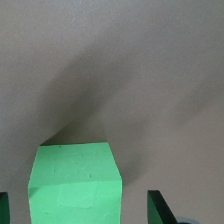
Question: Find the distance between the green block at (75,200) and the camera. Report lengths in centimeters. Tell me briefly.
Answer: Close to 14.9 centimetres.

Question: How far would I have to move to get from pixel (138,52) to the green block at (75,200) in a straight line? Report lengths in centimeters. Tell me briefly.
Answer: Just about 11.9 centimetres.

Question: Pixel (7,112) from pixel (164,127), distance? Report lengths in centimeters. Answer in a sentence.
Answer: It's about 13.5 centimetres.

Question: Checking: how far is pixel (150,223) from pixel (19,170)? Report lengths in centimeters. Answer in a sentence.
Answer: It comes to 12.0 centimetres.

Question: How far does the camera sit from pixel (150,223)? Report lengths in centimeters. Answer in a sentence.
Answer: The depth is 14.5 centimetres.

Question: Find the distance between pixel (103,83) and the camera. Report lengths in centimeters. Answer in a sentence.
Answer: I'd say 19.1 centimetres.

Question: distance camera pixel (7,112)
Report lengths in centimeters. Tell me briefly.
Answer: Maybe 18.4 centimetres.

